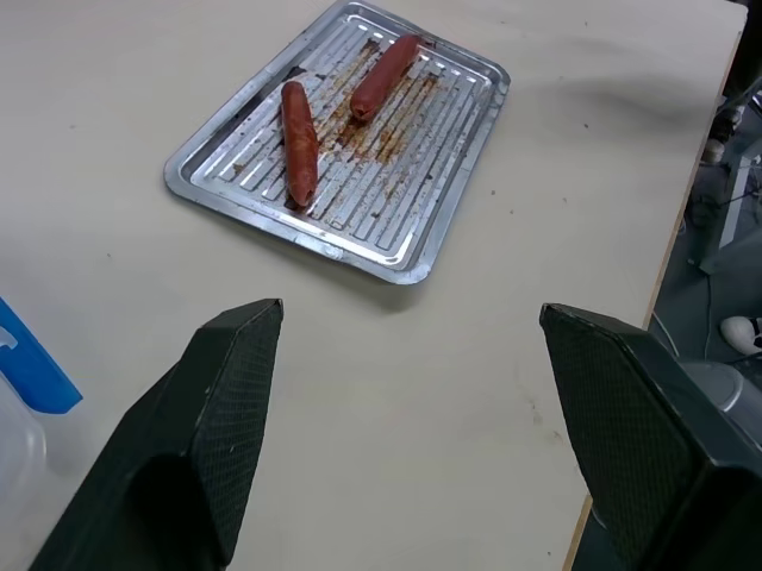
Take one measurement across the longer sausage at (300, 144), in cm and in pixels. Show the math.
True span ≈ 1.8 cm
Opposite edges: (284, 146), (318, 142)
Apparent span = sqrt((318 - 284)^2 + (146 - 142)^2) = 34 px
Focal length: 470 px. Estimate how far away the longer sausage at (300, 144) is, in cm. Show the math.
Depth = focal length * true span / apparent span = 470 * 1.8 / 34 = 24.9 cm
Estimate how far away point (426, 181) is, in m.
0.261
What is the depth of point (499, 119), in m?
0.316
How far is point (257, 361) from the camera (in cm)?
8.3
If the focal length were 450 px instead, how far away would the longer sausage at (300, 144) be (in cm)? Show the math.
Depth = focal length * true span / apparent span = 450 * 1.8 / 34 = 23.8 cm
